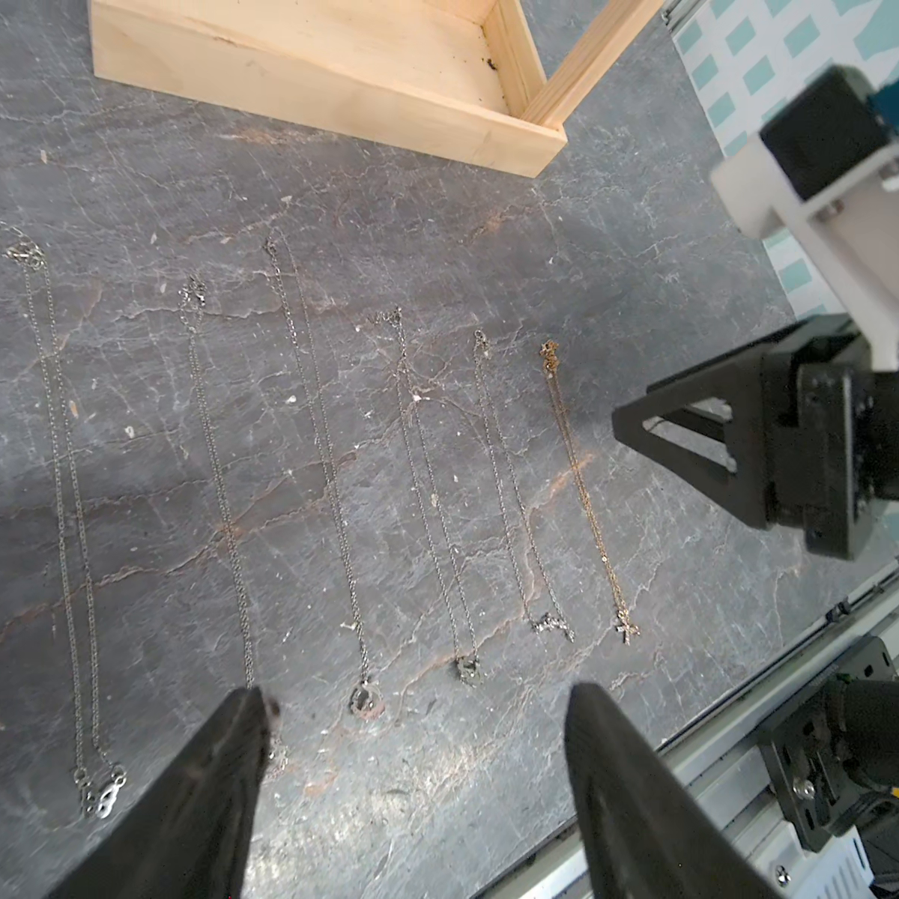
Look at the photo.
Before grasping the wooden stand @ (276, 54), does the gripper need to go left? Reply YES or NO. Answer: YES
Along the gripper's pointing direction, would the wooden stand lie beyond a 7 in advance? Reply YES or NO. Answer: YES
Before grasping, in my camera's picture, do I need to go up or down to point straight at the wooden stand? Answer: up
